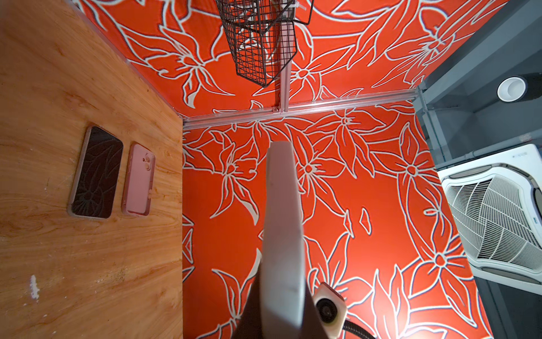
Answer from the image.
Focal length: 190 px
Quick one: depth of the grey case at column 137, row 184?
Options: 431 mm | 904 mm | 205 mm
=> 431 mm
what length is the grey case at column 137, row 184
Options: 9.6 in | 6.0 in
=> 6.0 in
